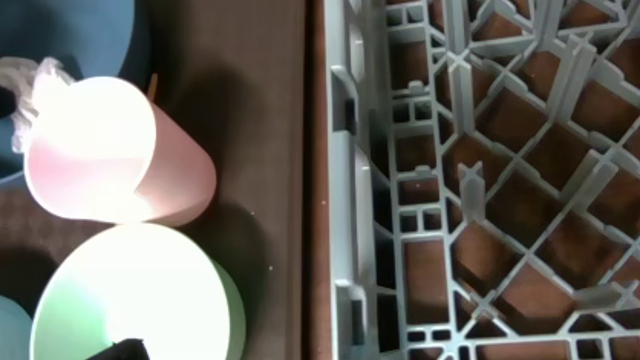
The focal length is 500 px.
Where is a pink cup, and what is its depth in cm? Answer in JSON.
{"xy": [117, 167], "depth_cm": 28.8}
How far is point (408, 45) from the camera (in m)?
0.32
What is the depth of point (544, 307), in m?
0.28
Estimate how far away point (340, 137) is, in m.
0.21
